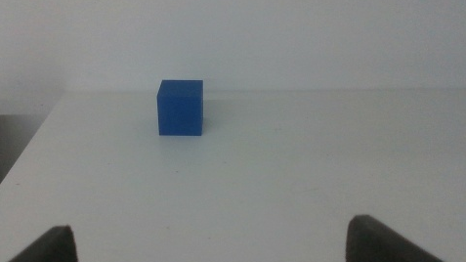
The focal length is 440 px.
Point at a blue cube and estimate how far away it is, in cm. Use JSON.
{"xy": [180, 92], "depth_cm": 51.5}
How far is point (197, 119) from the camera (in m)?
0.520
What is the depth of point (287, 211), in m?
0.404
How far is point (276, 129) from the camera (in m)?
0.549
